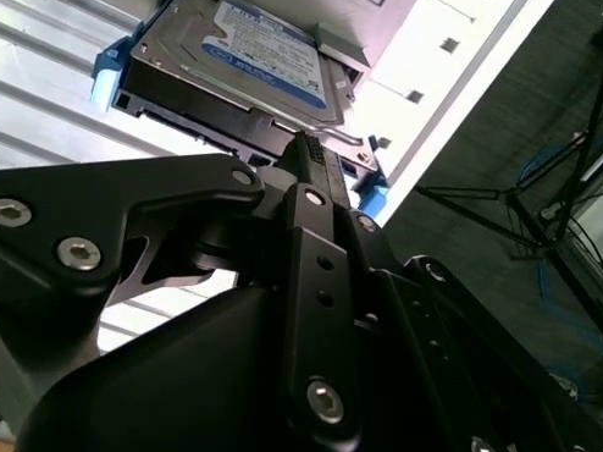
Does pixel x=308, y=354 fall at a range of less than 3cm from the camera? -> No.
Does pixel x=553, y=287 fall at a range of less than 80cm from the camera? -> No.
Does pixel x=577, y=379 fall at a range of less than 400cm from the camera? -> Yes.
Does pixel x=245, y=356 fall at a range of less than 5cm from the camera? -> No.
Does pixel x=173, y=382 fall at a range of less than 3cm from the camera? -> No.
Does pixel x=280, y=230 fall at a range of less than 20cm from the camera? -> Yes.
